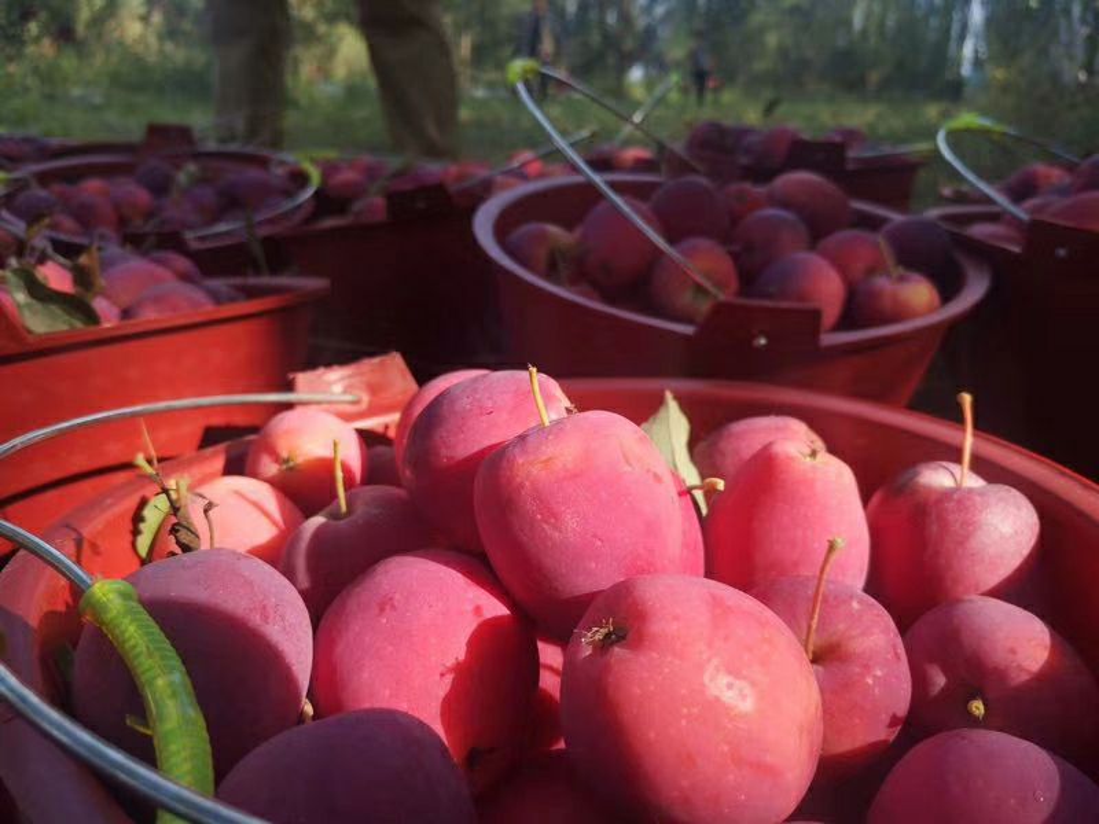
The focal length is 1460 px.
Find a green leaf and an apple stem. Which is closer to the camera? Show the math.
Green leaf: pixel (675, 442), depth ~ 39.6 cm
Apple stem: pixel (820, 593), depth ~ 31.8 cm
Comparison: 31.8 < 39.6
Answer: apple stem
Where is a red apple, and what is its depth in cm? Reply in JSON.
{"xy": [434, 655], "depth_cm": 31.5}
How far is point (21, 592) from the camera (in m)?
0.327
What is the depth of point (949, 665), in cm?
33.0
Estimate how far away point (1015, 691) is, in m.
0.324
